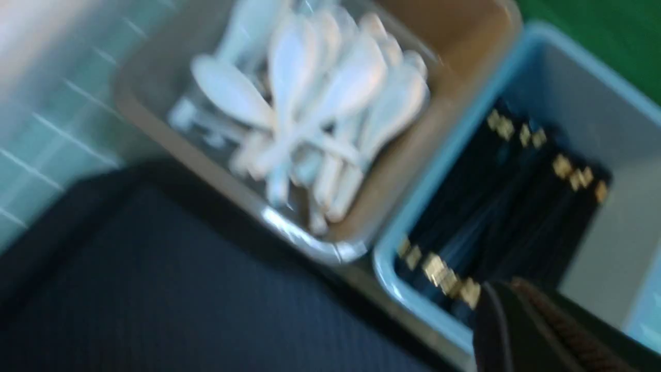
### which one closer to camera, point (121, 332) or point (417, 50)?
Point (121, 332).

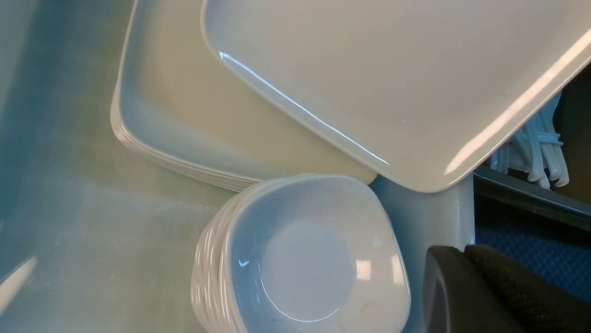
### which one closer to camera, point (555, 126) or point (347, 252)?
Point (347, 252).

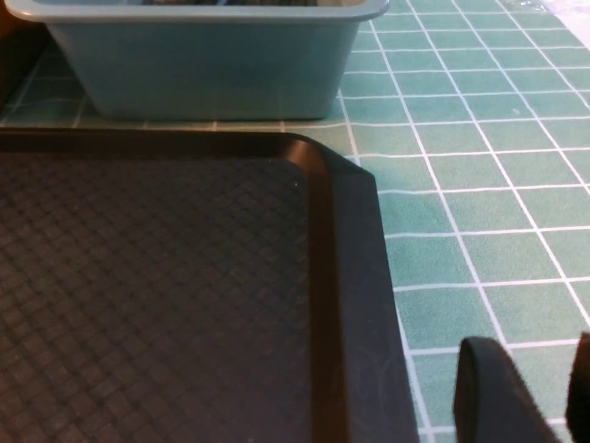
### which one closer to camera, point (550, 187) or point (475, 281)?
Point (475, 281).

